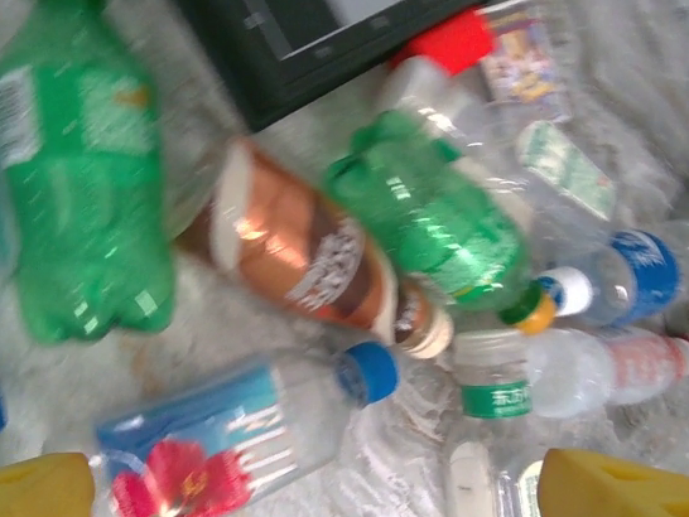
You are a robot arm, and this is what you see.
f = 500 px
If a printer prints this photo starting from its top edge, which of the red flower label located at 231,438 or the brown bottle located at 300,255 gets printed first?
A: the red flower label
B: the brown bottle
B
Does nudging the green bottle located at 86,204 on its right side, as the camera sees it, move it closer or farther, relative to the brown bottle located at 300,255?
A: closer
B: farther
B
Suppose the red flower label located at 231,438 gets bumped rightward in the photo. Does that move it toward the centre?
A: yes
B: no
A
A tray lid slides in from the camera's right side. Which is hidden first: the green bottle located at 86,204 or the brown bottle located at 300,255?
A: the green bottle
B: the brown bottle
B
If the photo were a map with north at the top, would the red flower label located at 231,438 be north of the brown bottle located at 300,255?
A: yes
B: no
B
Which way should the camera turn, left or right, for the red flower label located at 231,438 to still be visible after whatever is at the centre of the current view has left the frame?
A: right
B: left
B
